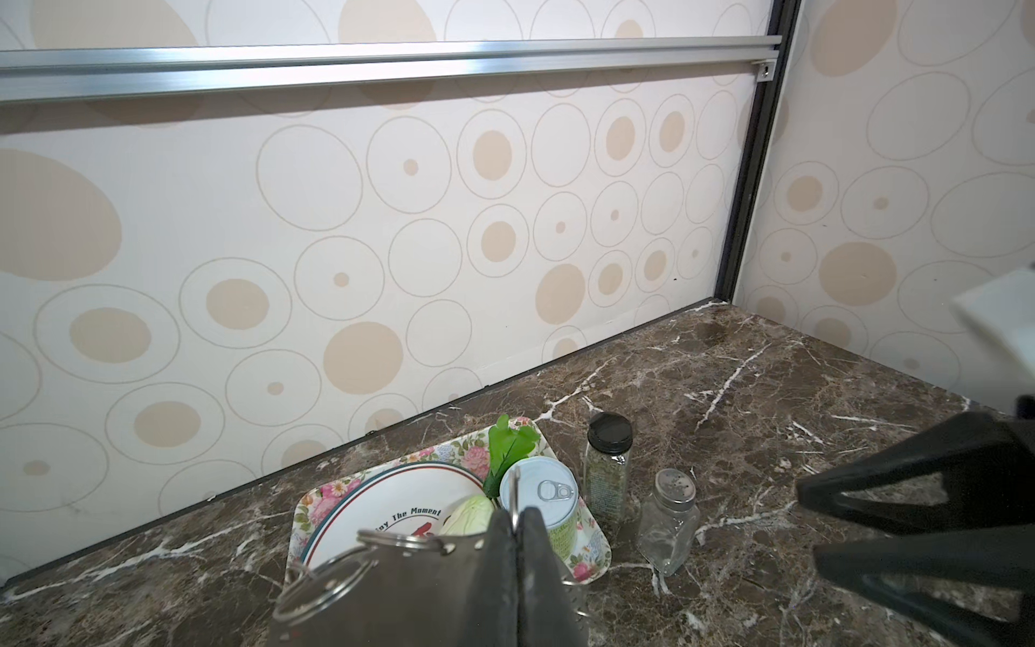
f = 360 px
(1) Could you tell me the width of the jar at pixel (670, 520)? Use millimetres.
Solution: 46
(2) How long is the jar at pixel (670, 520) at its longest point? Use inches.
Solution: 3.5
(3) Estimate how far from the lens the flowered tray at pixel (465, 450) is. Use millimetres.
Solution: 465
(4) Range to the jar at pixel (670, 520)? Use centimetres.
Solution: 30.9
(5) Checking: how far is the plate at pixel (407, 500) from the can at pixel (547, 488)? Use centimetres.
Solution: 16.7
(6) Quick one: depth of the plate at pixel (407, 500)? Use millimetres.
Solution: 408
